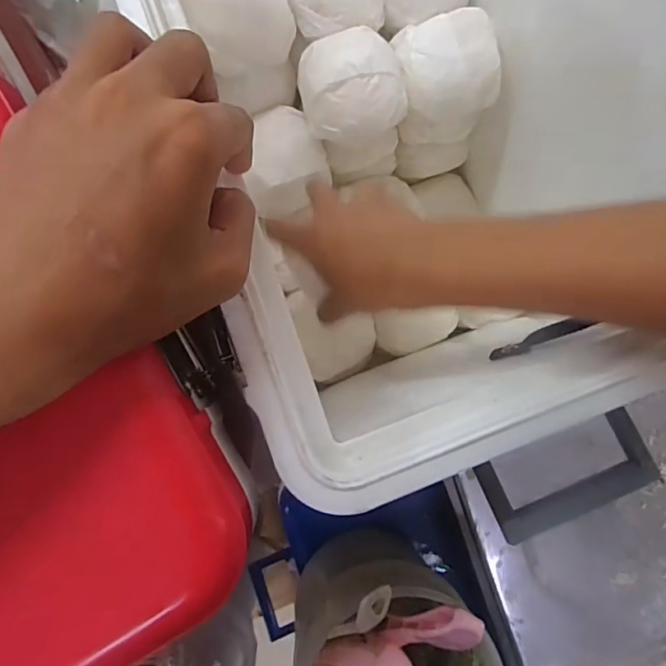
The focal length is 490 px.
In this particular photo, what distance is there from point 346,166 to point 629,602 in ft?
1.640

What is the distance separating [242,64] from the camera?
1.256ft

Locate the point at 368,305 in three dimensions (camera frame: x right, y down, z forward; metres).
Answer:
(0.020, -0.017, 0.286)

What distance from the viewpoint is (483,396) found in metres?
0.253

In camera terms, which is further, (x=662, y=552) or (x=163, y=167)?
(x=662, y=552)

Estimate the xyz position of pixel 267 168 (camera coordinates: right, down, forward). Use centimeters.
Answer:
(-5.5, -13.6, 40.2)

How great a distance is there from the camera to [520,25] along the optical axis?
0.383 meters

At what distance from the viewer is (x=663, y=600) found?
49.7 cm

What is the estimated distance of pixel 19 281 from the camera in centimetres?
14.4

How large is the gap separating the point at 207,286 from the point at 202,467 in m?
0.075

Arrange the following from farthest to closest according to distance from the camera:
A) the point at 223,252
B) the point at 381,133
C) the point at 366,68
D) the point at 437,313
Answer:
the point at 437,313, the point at 381,133, the point at 366,68, the point at 223,252

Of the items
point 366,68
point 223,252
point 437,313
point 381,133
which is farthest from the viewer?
point 437,313

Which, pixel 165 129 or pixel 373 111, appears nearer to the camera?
pixel 165 129

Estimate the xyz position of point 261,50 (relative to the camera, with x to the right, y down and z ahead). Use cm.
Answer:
(-5.7, -22.3, 38.2)

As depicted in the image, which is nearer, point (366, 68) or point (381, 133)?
point (366, 68)

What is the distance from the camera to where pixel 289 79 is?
0.423 metres

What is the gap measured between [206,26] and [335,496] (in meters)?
0.337

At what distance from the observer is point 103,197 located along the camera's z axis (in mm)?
147

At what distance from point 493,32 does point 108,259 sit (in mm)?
392

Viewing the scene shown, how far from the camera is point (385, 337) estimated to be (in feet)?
1.577

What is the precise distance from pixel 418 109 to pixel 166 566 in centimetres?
37.7

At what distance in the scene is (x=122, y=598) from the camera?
185 mm

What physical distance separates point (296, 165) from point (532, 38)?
20.5 cm
